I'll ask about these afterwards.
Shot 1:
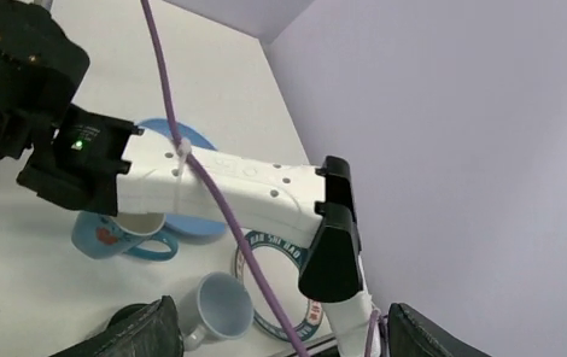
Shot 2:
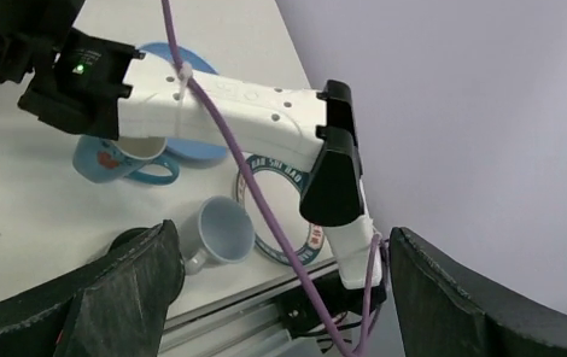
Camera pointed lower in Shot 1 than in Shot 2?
No
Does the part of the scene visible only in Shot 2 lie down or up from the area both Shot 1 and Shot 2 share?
Down
